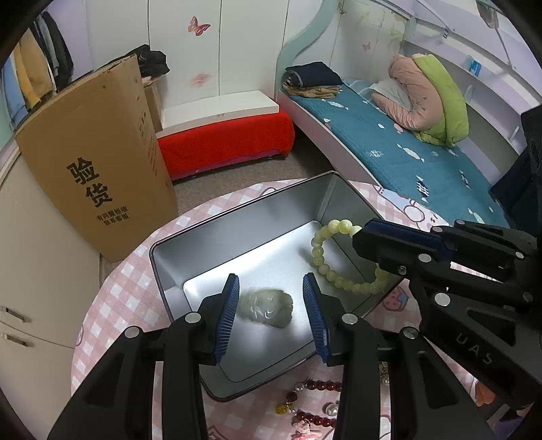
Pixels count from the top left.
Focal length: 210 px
The distance between the lens and point column 336, row 349 is 0.065 m.
The camera is separated from point column 234, row 92 by 1.154 m.
Compared with point column 386, row 191, point column 203, row 161 is farther from the lens by 0.852 m.
The scene depth at point column 220, row 136 is 1.011 m.
From the camera's viewpoint, the closer of point column 336, row 327 and point column 420, row 182 is point column 336, row 327.
A straight line from point column 386, row 191 to point column 203, row 161 would be 1.058 m long.
